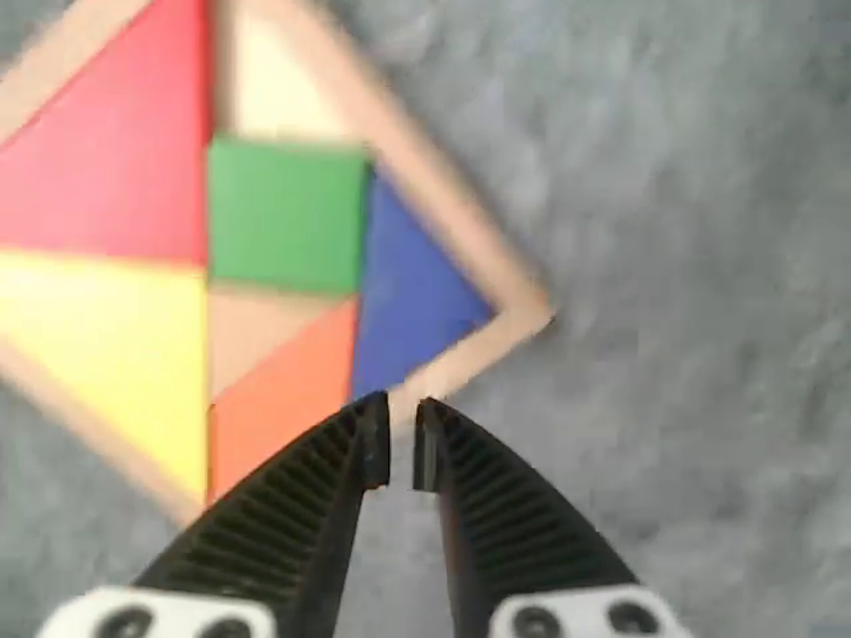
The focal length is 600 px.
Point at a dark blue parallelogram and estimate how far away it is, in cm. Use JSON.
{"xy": [410, 299], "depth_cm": 15.8}
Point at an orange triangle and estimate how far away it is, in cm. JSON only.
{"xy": [273, 406], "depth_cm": 16.6}
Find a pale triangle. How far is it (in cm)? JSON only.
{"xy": [273, 87], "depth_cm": 14.0}
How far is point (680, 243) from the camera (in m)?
0.16
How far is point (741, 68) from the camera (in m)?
0.14
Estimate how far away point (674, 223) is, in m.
0.16
